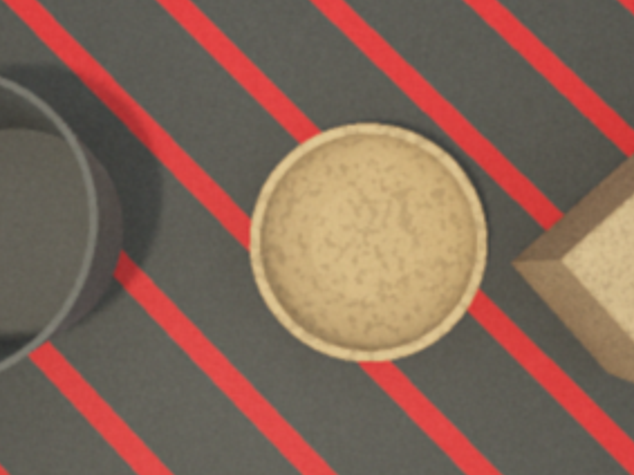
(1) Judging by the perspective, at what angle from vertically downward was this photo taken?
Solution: 3 deg
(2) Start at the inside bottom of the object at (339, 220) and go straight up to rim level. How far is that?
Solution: 0.9 inches
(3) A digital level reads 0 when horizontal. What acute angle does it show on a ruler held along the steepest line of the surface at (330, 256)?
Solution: 0 deg
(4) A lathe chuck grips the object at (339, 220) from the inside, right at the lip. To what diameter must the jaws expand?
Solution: 3.0 inches
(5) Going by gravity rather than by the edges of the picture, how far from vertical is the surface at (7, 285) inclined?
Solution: 90 deg
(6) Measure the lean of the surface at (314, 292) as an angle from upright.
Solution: 58 deg
